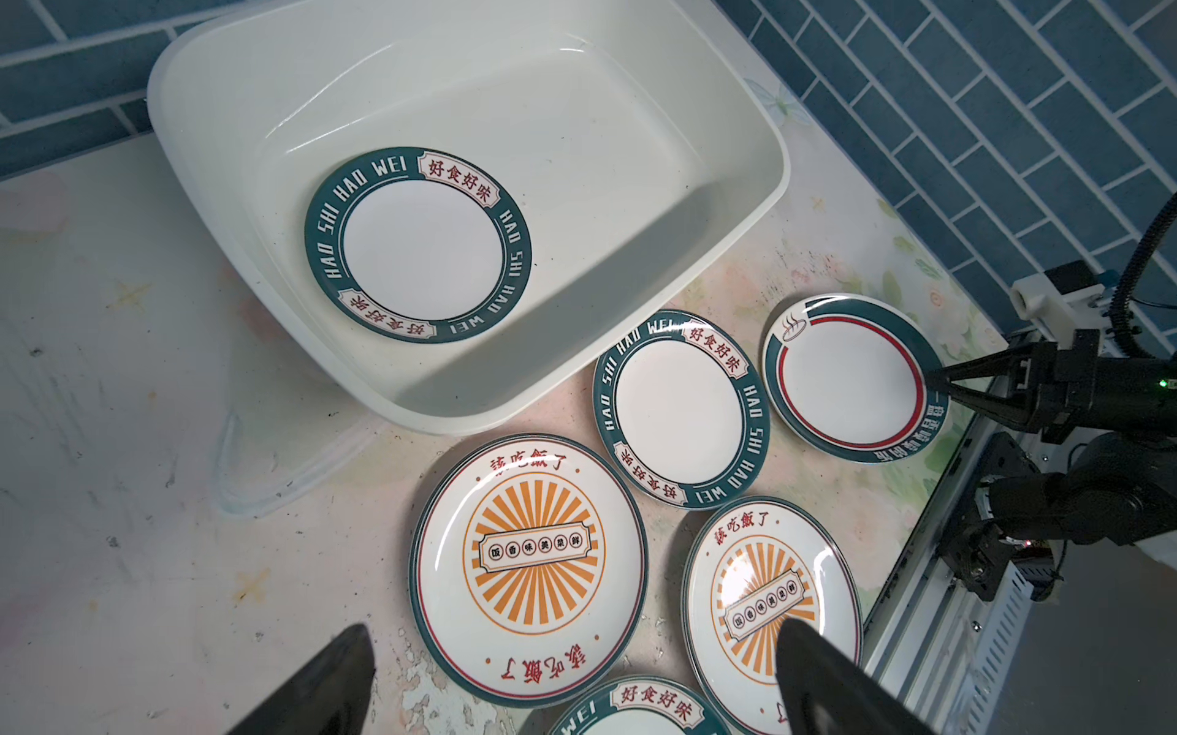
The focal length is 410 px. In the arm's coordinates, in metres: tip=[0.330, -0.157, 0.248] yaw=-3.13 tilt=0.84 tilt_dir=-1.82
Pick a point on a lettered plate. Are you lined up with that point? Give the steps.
Lettered plate: pixel (529, 562)
Spot straight below the gripper: (490, 568)
Error right in the image ≈ 0.029 m
Error up in the image ≈ 0.003 m
Image right, in the arm's axes = (cos(yaw), sin(yaw)) = (cos(-3.13), sin(-3.13)) = (-1.000, -0.012)
Image up, in the arm's axes = (-sin(yaw), cos(yaw)) = (0.012, -1.000)
Move = error right · image right + error up · image up = 0.029 · (-1.000, -0.012) + 0.003 · (0.012, -1.000) = (-0.029, -0.003) m
Goal = tip + move = (0.330, -0.157) + (-0.029, -0.003) = (0.301, -0.160) m
Length of the move = √((-0.029)² + (-0.003)²) = 0.029 m
Lined up (within 0.02 m)? 0.029 ≥ 0.02, so no
